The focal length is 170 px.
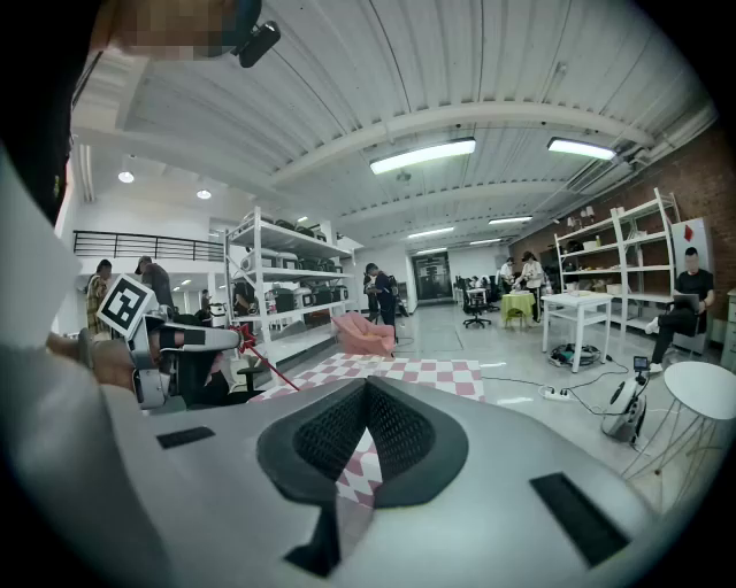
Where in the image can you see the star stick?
[245, 338]

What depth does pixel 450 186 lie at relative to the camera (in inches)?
109.70

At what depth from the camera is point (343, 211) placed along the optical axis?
11.906ft

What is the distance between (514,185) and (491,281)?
132.00 inches

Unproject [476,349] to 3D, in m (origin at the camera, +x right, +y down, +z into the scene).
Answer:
(1.720, 0.914, 2.412)

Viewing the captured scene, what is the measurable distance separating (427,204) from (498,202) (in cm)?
185.2

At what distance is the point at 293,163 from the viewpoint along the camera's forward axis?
183.2cm

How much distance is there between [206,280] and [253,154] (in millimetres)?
6105

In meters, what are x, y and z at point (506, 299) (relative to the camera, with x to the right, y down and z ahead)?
(2.663, 0.136, 2.816)

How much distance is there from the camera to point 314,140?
156.9cm

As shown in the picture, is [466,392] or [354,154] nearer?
[466,392]

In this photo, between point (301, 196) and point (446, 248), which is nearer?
point (301, 196)

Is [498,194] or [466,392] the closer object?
[466,392]

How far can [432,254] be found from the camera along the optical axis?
5516 mm

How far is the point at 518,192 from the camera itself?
2.446m

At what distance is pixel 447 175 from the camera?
2.424m

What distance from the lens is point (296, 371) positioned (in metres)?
2.103

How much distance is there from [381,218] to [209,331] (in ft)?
14.490
